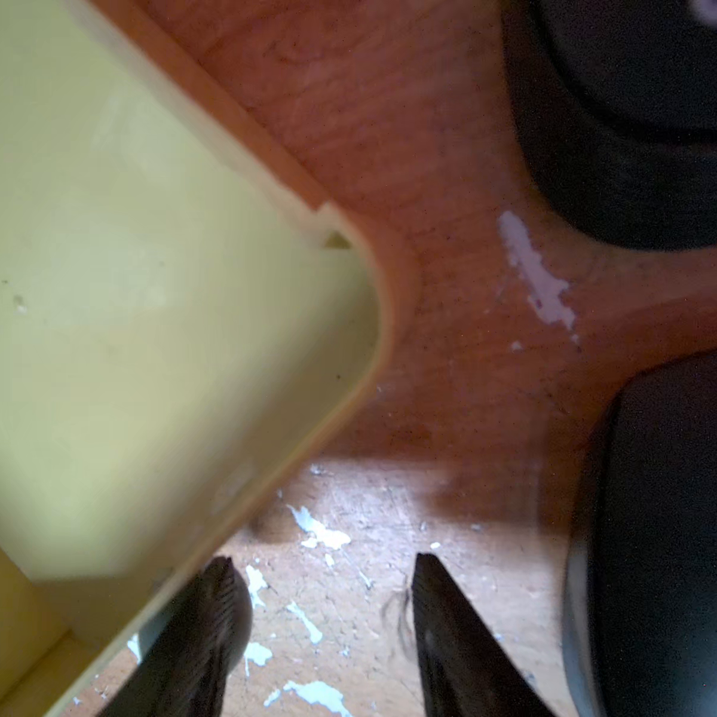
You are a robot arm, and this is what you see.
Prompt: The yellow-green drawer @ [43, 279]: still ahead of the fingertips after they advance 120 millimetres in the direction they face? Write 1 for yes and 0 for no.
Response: 0

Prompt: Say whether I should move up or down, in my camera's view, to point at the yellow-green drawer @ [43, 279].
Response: up

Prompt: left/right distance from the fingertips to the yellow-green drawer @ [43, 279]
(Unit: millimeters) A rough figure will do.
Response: left 82

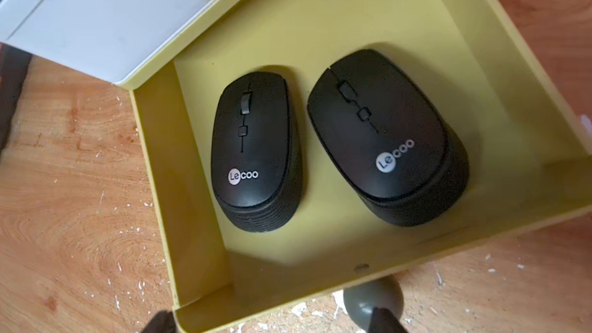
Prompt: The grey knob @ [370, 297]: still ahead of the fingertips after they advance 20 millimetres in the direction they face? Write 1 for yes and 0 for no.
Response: 1

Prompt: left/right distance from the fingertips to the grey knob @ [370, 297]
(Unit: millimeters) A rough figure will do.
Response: right 44

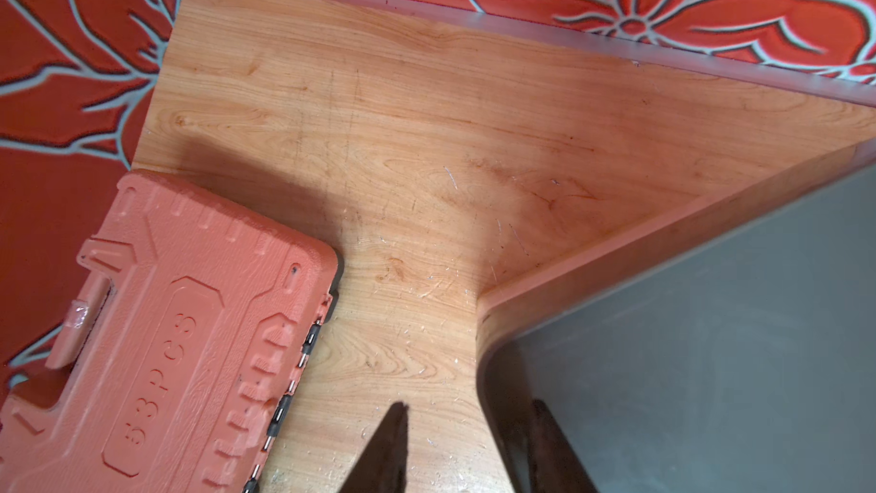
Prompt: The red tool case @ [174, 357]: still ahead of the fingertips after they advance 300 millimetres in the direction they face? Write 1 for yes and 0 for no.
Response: 0

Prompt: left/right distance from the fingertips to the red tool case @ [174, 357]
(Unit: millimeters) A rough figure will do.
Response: left 227

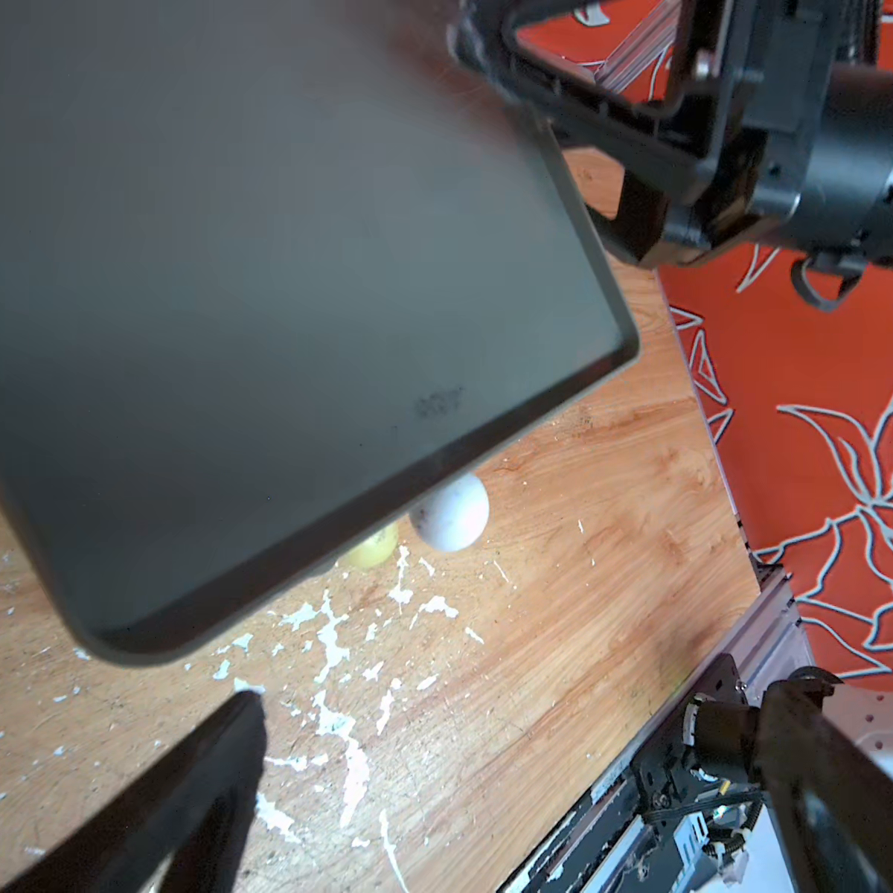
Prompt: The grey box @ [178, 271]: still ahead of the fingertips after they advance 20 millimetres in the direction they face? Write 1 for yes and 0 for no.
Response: 1

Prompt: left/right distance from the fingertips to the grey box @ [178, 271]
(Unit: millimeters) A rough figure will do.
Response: left 74

